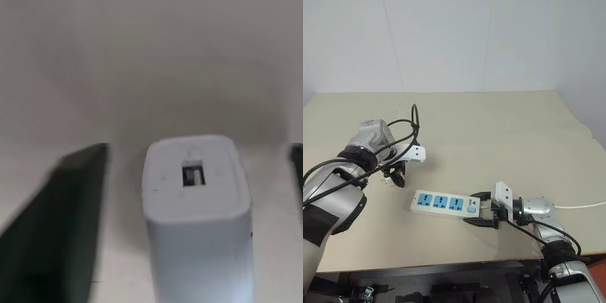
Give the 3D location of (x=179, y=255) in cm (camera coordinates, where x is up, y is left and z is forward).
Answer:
(-2.2, -0.6, 8.7)

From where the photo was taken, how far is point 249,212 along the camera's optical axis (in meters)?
0.087

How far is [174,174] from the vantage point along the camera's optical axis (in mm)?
93

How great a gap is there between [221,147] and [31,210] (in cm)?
4.6

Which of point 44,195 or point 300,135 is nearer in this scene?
point 44,195

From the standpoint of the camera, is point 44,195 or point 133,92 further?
point 133,92

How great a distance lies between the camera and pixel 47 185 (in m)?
0.082

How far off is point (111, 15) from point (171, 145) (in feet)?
0.115

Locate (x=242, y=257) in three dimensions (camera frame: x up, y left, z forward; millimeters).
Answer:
(-23, -20, 88)

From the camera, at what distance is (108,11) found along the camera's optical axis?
9.7 centimetres

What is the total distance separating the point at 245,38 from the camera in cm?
10.0

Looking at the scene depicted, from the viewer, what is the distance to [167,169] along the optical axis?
0.095 m

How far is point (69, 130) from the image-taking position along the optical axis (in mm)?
110

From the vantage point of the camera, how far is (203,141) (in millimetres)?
99

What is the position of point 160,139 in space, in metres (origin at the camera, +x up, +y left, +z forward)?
(0.003, -0.003, 0.110)

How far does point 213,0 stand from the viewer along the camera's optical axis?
0.314 ft

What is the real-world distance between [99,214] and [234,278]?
34mm

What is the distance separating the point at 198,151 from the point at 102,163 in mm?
24

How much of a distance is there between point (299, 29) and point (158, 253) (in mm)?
64

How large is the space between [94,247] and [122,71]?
1.73 inches

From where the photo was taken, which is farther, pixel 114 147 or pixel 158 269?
pixel 114 147
